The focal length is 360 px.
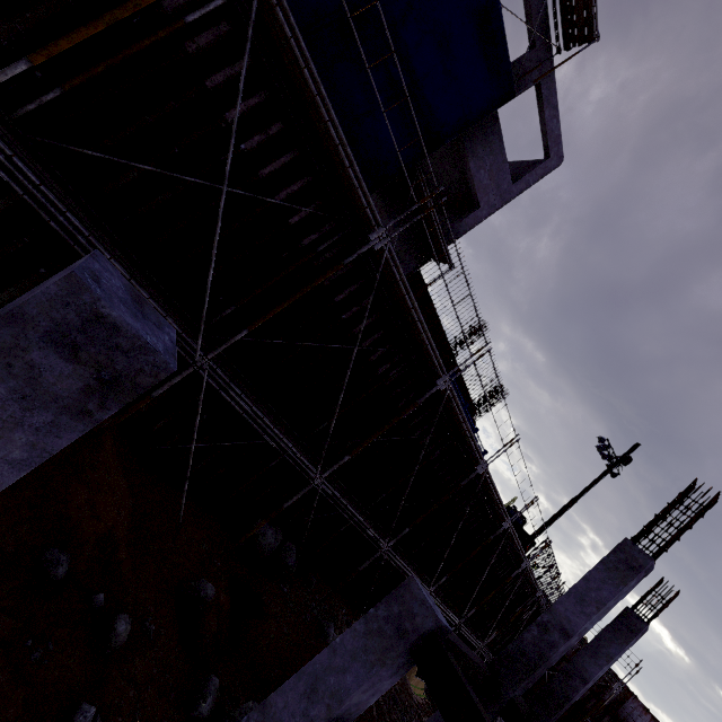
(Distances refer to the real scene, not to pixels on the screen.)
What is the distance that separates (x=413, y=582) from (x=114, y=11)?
7.79m

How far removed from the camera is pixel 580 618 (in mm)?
7574

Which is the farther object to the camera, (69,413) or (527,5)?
(527,5)

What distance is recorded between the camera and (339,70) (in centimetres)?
946

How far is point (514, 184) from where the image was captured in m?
15.4

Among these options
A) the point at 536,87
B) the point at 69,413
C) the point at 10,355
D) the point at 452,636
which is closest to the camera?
the point at 10,355

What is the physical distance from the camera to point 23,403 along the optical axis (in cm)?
163

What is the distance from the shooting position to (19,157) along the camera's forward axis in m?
4.62

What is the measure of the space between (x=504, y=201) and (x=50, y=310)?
1728cm

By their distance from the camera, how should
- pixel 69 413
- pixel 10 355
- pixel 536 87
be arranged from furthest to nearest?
pixel 536 87 → pixel 69 413 → pixel 10 355

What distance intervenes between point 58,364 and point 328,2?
1136cm

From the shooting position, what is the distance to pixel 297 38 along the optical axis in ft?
16.8

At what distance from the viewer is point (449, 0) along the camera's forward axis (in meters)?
9.91

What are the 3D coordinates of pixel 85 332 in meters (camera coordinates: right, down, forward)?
(-1.24, -0.13, 1.62)

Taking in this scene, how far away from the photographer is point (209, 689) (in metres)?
5.74

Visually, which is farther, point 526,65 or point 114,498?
point 526,65

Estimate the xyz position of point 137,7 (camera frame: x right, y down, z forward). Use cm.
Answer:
(-260, -411, 419)

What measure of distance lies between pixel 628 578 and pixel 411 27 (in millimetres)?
14512

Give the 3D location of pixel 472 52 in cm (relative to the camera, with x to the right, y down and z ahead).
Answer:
(330, -917, 1073)

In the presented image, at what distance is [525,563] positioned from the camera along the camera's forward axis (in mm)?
15734

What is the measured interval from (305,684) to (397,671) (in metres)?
1.16

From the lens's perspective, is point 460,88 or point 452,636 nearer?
point 452,636

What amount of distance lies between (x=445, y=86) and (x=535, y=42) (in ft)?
19.0
